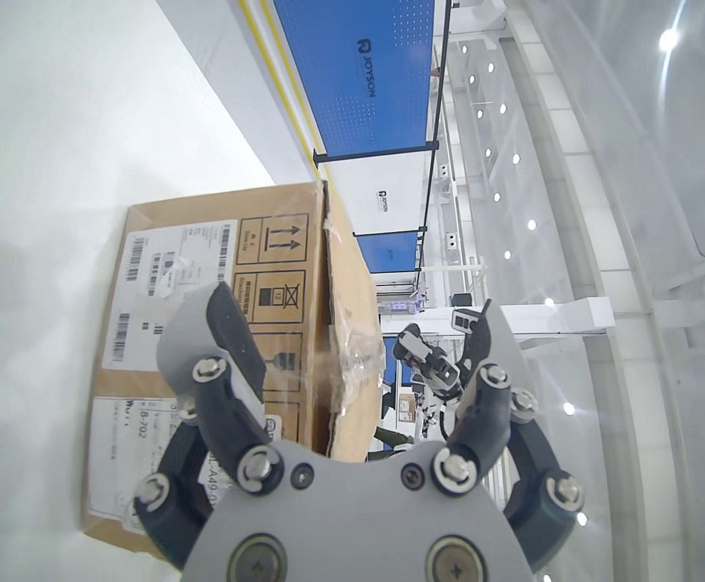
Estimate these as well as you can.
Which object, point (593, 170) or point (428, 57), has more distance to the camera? Point (593, 170), I'd say.
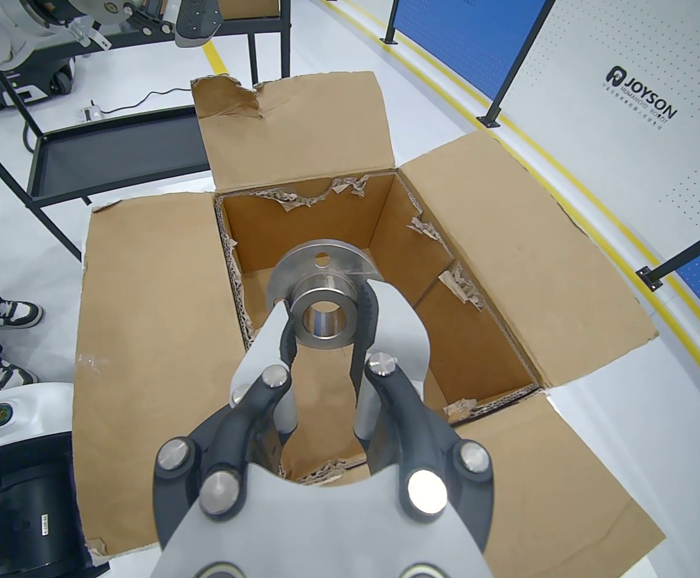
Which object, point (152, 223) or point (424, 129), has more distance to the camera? Point (424, 129), I'd say.
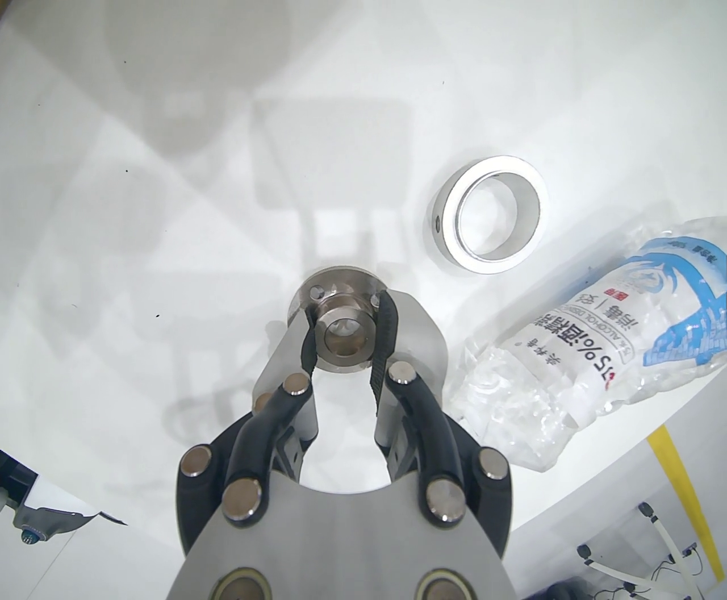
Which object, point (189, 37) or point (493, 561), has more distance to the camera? Point (189, 37), I'd say.
